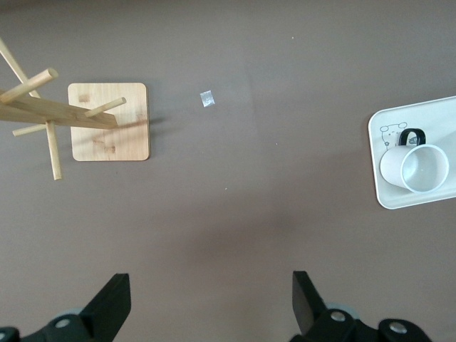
> For a straight-on approach to the wooden peg at (115, 103), what lateral and vertical repositioning does the gripper need first?
Just 0.167 meters left and 0.147 meters up.
> Given the gripper's current pointing direction, how far ahead of the fingertips is the wooden peg at (115, 103)?
0.271 meters more.
